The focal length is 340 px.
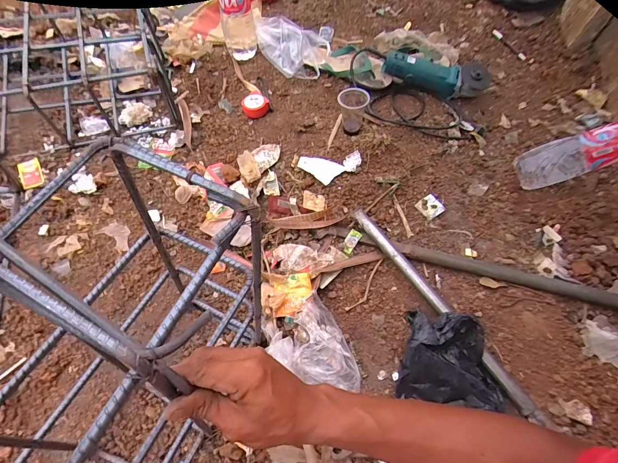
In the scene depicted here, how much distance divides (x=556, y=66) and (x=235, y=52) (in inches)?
36.12

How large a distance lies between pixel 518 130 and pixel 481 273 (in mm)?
465

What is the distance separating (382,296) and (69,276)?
582 millimetres

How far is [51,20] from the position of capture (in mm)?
923

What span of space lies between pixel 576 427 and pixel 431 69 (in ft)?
2.686

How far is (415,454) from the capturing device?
0.984 ft

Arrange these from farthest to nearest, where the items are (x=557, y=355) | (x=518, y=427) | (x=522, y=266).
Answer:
(x=522, y=266) → (x=557, y=355) → (x=518, y=427)

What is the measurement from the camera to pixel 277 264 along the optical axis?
663 mm

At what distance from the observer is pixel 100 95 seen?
2.856ft

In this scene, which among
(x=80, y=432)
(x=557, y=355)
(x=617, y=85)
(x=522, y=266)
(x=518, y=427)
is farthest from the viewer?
(x=617, y=85)

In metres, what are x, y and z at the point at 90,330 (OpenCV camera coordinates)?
(-0.141, 0.064, 0.219)

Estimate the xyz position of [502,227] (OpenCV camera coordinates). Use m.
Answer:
(0.410, -0.009, 0.720)

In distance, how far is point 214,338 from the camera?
36.3cm

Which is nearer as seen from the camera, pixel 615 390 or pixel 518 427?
pixel 518 427

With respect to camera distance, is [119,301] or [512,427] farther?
[119,301]

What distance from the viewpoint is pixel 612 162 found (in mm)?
693

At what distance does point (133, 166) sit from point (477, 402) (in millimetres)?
824

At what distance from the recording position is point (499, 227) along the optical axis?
0.721 m

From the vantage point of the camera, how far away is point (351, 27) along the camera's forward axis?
1.091 metres

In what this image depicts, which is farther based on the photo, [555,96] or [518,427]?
[555,96]

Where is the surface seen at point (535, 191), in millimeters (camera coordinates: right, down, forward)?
(521, -92, 782)

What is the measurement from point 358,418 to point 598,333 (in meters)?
0.543

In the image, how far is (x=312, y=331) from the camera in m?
0.587
